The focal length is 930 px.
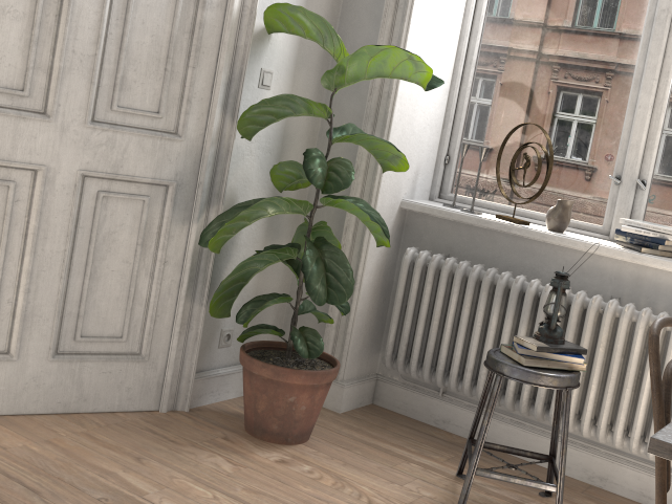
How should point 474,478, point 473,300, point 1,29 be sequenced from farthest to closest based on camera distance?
point 473,300
point 474,478
point 1,29

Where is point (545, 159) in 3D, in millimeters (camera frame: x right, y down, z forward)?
(920, -405, 4053)

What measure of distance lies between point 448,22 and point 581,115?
2.36 feet

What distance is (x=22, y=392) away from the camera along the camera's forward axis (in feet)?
11.0

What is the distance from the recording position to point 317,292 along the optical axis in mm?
3346

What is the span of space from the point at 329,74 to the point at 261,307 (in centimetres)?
90

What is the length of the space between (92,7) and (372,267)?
1.60 m

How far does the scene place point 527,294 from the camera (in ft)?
12.0

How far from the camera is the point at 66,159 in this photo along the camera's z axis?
325 cm

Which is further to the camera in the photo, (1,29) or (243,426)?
(243,426)

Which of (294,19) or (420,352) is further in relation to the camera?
(420,352)

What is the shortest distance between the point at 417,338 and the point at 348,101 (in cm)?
106

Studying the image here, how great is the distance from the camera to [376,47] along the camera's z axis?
3.32m

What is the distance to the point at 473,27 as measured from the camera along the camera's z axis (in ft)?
13.8

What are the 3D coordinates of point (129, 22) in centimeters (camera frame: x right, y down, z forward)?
(-73, -82, 327)

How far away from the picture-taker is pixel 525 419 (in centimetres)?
388

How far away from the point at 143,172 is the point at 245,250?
63cm

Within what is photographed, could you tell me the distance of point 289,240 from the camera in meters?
4.11

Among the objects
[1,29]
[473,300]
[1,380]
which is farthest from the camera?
[473,300]

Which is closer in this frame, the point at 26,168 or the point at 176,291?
the point at 26,168

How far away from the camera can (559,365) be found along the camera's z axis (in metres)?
3.25

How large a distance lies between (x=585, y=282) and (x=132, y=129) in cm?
186

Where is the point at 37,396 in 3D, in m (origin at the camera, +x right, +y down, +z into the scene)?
(-1.07, 0.52, 3.38)
